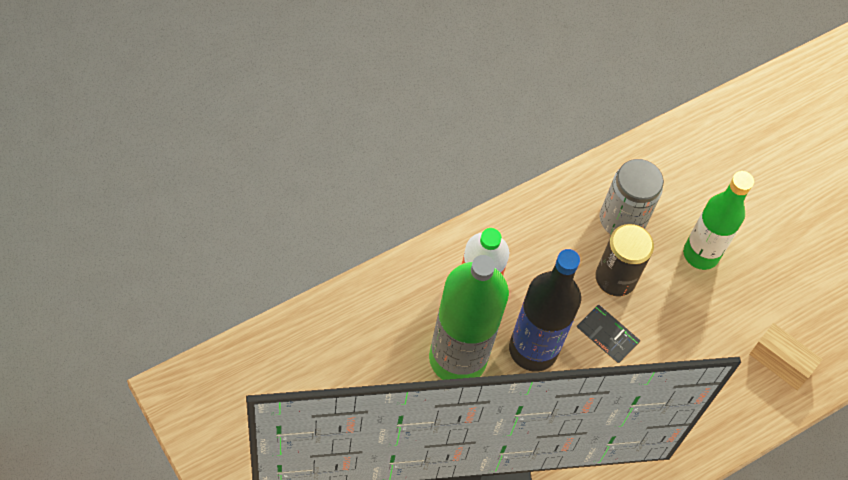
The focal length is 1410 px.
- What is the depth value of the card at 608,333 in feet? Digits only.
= 7.1
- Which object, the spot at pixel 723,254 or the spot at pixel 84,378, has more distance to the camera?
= spot at pixel 84,378
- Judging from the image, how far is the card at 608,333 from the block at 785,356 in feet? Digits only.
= 0.9
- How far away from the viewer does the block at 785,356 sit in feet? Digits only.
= 6.9
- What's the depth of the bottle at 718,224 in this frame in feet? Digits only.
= 6.9
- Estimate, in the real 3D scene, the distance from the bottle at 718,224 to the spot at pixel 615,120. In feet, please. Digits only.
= 4.0
